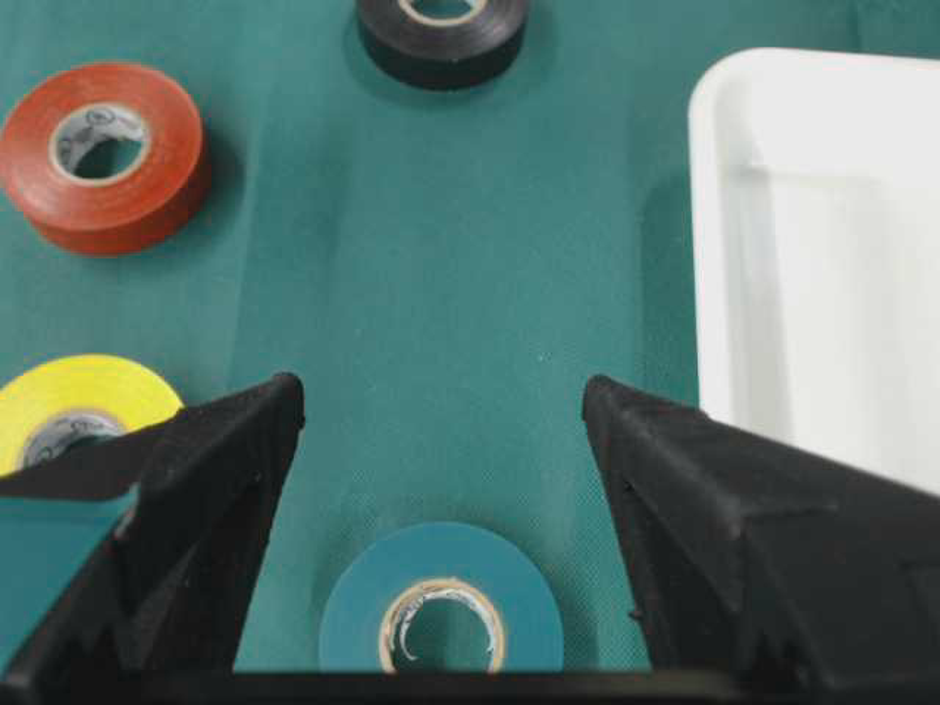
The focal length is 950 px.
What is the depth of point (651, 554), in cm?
12.7
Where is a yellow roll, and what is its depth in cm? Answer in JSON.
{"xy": [66, 403], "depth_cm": 30.5}
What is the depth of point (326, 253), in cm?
35.0
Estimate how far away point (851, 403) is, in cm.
32.9
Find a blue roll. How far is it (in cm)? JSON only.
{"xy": [442, 558], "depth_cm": 28.9}
